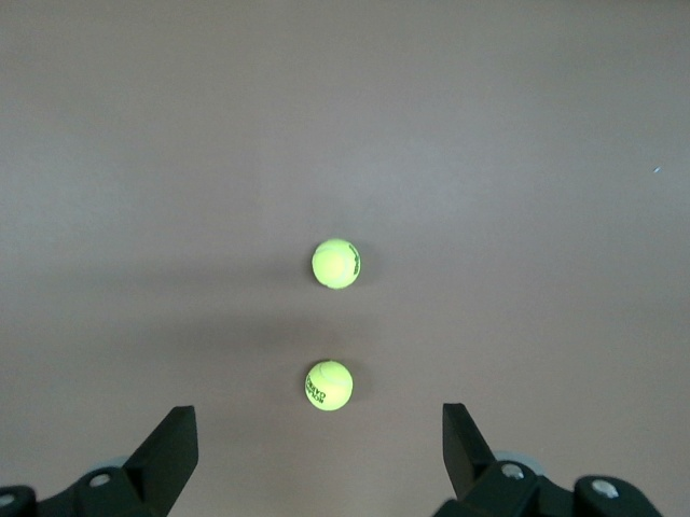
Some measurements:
| Euclidean the surface at <50, 501>–the surface at <188, 30> | 619 millimeters. |
| the surface at <188, 30> depth from viewpoint | 572 millimeters. |
| the surface at <342, 47> to the surface at <111, 120> straight line | 340 millimeters. |
| the surface at <111, 120> camera range | 583 millimeters. |
| distance from the surface at <177, 399> to the surface at <456, 213> | 501 millimeters. |
| camera depth of the surface at <50, 501> | 105 millimeters. |
| the surface at <456, 213> distance from lens | 609 millimeters. |
